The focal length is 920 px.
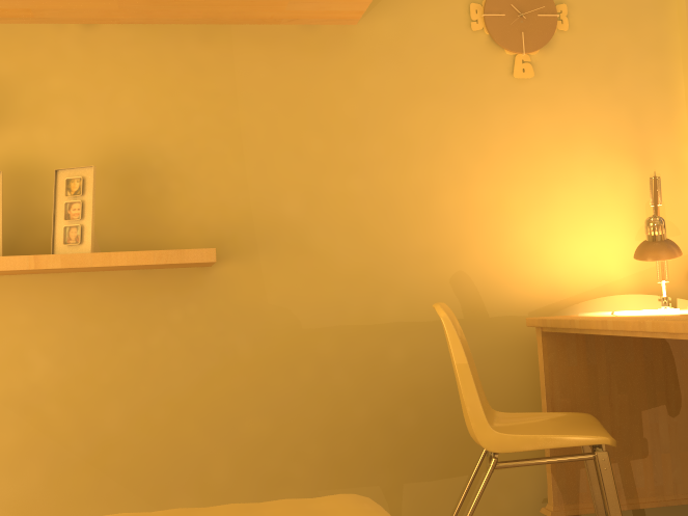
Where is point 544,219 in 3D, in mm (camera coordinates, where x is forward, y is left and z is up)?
(3185, -690, 133)

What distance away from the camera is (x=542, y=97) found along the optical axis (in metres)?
3.21

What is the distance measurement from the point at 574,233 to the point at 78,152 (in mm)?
1689

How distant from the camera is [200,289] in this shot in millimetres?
2949

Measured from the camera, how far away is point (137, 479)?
2880mm

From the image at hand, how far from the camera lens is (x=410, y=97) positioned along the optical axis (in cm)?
312

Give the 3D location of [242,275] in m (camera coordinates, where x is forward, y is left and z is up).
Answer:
(2.98, 0.33, -0.06)

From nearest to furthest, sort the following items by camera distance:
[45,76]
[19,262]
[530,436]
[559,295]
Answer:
[530,436]
[19,262]
[45,76]
[559,295]

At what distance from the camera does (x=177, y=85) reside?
9.74ft

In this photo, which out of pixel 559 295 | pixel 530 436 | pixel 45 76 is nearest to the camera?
pixel 530 436

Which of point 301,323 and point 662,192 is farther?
point 662,192

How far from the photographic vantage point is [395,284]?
10.1 feet

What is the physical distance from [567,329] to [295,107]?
44.3 inches

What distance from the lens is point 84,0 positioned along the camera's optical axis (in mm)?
2702

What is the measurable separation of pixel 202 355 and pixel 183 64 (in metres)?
0.95

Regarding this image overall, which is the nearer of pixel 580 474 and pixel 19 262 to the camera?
pixel 19 262

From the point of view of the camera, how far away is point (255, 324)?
2975 mm

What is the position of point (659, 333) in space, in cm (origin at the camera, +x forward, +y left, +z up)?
(228, -77, -18)

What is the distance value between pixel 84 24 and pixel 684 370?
7.41 feet

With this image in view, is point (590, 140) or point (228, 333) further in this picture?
point (590, 140)

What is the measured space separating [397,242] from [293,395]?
24.0 inches

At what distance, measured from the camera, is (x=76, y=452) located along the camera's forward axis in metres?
2.85

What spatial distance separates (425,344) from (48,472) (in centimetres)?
126
